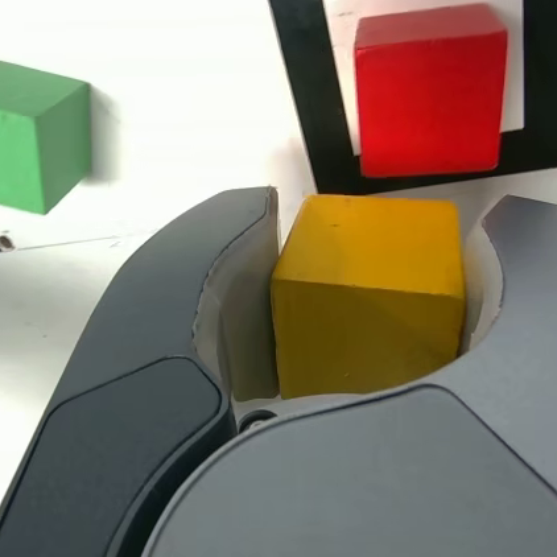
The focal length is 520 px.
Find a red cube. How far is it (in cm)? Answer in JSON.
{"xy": [429, 67], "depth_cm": 13.9}
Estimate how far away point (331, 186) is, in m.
0.211
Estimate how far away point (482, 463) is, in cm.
5.3
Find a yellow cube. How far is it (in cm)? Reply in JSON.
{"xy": [376, 305], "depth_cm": 10.5}
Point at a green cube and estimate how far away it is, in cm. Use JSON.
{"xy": [9, 122], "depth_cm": 17.2}
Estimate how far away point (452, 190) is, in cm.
20.3
